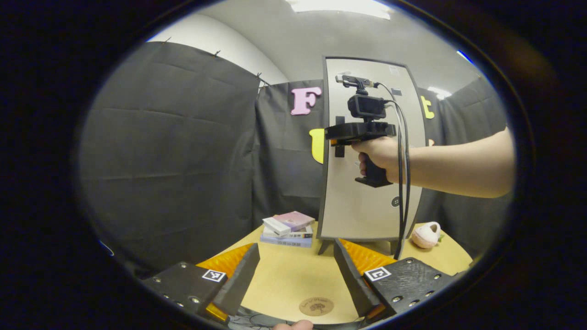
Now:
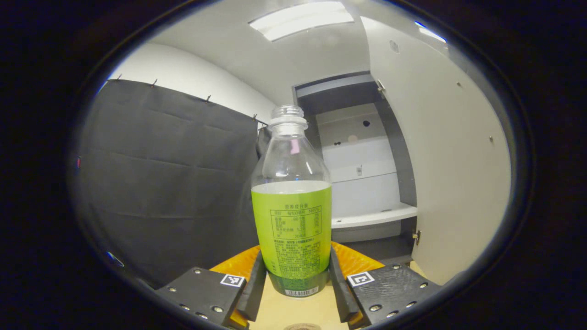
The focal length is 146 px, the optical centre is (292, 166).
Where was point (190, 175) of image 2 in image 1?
[185, 127]
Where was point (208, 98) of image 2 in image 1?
[216, 53]
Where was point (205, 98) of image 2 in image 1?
[214, 53]
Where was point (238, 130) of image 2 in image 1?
[241, 86]
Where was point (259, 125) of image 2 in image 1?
[261, 84]
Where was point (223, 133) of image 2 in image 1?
[225, 86]
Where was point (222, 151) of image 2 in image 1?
[221, 104]
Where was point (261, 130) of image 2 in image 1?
[262, 89]
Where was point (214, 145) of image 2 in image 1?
[214, 98]
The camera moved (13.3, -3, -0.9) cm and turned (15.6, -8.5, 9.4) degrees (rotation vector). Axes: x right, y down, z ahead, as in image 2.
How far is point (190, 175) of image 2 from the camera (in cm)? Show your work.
Match in image 1: (185, 127)
Lens distortion: too large to triangulate
Depth ≈ 83.2 cm
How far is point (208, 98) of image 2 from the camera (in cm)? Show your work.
Match in image 1: (216, 53)
Lens distortion: too large to triangulate
Depth ≈ 108.7 cm
